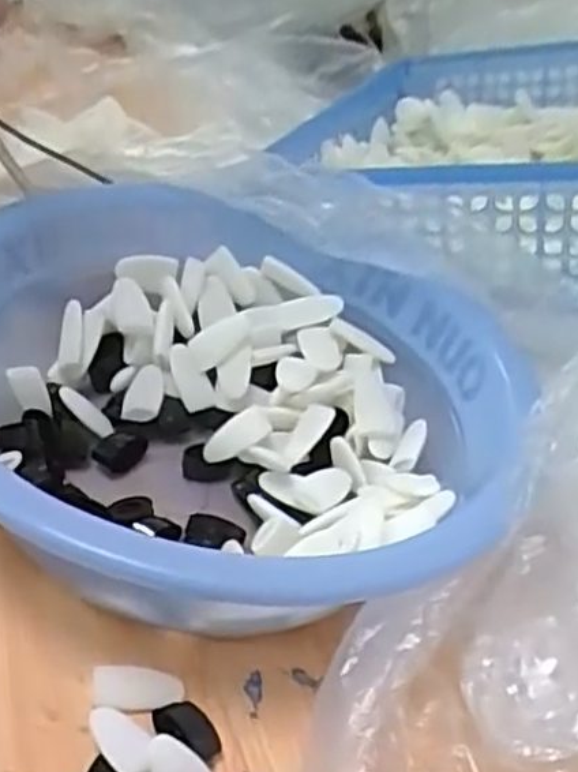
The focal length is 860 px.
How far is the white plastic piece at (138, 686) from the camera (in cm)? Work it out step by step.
Edge pixels: (90, 690), (185, 691)
Real span ≈ 4.6 cm
Apparent span = sqrt((185 - 90)^2 + (691 - 690)^2) = 95 px
Depth = focal length * real span / apparent span = 860 * 4.6 / 95 = 41.6 cm
